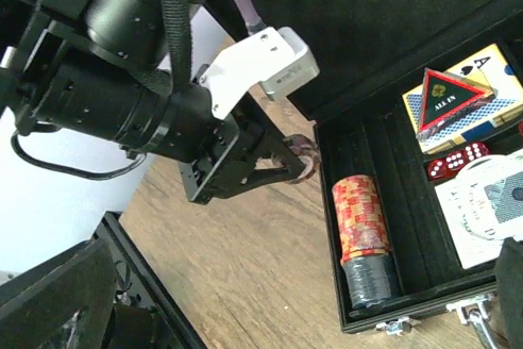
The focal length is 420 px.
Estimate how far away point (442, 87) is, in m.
0.35
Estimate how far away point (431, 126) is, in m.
0.34
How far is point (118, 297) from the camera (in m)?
0.58
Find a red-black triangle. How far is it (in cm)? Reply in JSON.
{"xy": [446, 95], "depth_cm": 34.5}
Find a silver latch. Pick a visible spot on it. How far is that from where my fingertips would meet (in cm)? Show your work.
Where the fingertips would meet: pixel (304, 265), depth ≈ 9.5 cm
Silver latch: pixel (398, 328), depth ≈ 29.2 cm
Ahead = object depth - fingertip depth = 29.2 - 9.5 = 19.7 cm
Right of the fingertips ≈ 7.0 cm
Down from the fingertips ≈ 11.6 cm
Straight-line distance = sqrt(ahead^2 + right^2 + down^2) = sqrt(19.7^2 + 7.0^2 + 11.6^2) = 23.9 cm
